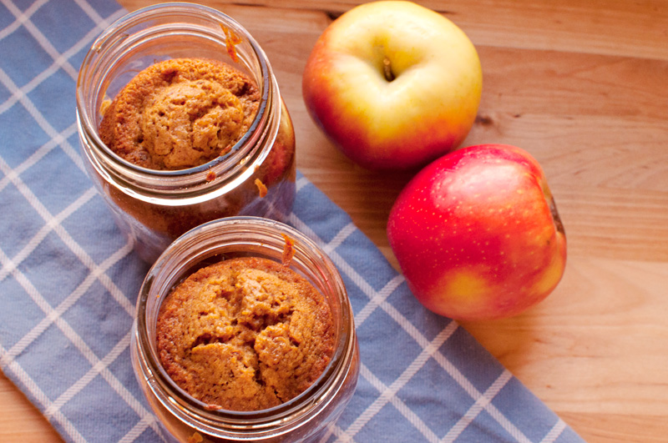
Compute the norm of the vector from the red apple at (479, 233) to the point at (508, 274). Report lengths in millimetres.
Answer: around 22mm
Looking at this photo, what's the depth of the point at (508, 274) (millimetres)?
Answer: around 406mm
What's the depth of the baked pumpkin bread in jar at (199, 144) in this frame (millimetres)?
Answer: around 358mm
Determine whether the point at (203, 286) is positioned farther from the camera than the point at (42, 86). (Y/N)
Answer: N
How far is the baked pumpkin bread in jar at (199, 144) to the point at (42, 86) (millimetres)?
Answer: around 137mm
